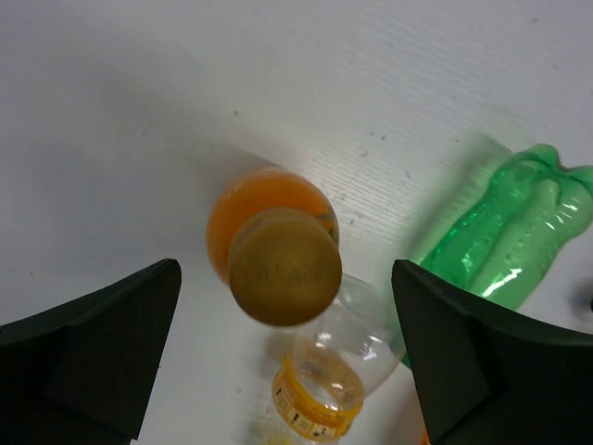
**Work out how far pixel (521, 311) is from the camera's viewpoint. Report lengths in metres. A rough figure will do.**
~0.28 meters

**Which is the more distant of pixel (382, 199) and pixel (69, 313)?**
Pixel (382, 199)

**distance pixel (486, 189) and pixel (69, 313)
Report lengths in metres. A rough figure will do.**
~0.23 meters

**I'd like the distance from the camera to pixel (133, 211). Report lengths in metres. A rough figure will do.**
~0.22 meters

